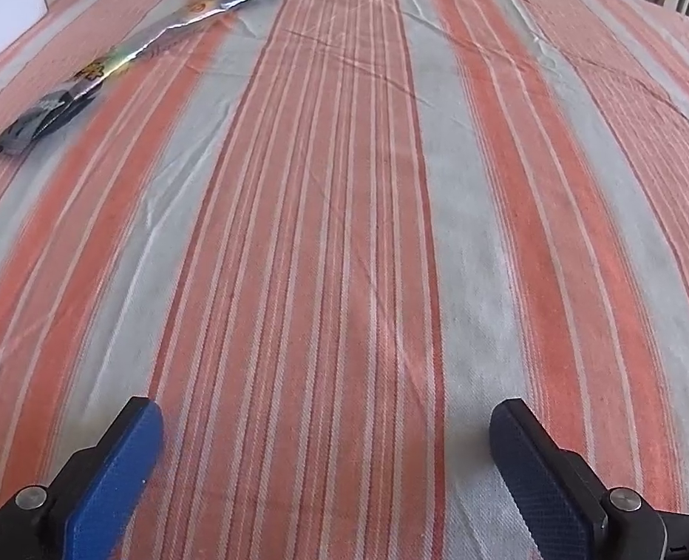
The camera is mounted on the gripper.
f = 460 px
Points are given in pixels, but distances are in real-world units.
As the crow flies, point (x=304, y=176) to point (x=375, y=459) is 0.107 m.
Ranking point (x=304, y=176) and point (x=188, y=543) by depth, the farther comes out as point (x=304, y=176).
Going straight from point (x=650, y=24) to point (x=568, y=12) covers 0.127 m.
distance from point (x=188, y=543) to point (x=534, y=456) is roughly 0.085 m
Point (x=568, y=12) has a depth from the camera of 0.306 m.
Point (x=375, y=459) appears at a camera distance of 0.111 m.
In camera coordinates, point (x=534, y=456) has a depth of 0.087 m.
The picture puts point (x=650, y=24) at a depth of 0.331 m.
